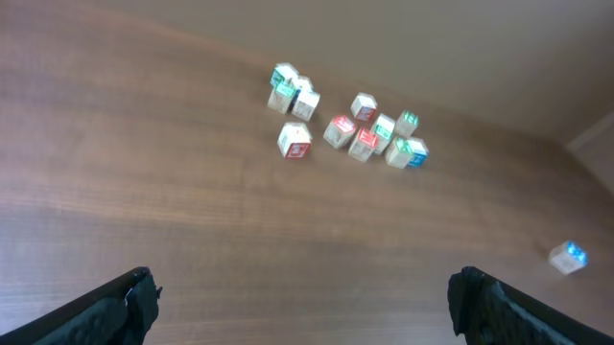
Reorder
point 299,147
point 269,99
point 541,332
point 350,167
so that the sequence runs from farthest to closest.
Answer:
point 269,99 → point 350,167 → point 299,147 → point 541,332

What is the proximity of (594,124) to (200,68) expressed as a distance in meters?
1.030

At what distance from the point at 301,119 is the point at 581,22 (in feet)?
2.027

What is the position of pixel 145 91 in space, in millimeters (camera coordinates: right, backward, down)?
(-207, -394, -105)

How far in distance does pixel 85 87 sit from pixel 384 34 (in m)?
0.490

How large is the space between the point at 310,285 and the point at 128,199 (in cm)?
18.9

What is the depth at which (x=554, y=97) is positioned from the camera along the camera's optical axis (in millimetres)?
762

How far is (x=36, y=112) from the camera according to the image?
312 millimetres

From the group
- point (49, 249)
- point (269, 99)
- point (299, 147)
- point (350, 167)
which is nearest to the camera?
point (49, 249)

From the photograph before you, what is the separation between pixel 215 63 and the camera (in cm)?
49.7

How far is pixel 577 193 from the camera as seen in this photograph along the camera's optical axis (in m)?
0.712

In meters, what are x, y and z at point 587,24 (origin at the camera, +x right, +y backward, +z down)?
(0.568, -0.626, -0.303)

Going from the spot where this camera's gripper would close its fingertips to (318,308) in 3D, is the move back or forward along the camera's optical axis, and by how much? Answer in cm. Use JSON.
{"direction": "forward", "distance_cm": 19.1}

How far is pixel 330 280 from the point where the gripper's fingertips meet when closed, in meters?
0.229

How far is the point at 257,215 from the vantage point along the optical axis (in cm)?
33.1

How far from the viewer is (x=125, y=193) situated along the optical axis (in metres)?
0.290

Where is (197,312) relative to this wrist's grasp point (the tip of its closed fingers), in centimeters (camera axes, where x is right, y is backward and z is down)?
(-8.6, -14.9, 7.6)

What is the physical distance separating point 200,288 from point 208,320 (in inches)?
1.05

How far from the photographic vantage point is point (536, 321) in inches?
2.52

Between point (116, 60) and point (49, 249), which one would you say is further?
point (116, 60)

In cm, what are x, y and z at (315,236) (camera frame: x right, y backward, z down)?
(0.8, -34.1, 6.8)

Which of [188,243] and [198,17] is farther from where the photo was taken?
[198,17]

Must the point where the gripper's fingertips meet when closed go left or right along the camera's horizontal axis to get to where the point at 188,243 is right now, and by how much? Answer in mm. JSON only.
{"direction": "left", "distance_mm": 107}

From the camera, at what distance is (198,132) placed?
0.379 metres

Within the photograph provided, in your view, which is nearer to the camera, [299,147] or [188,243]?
[188,243]

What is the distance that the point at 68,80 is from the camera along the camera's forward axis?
1.174ft

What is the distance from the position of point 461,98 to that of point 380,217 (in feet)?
1.577
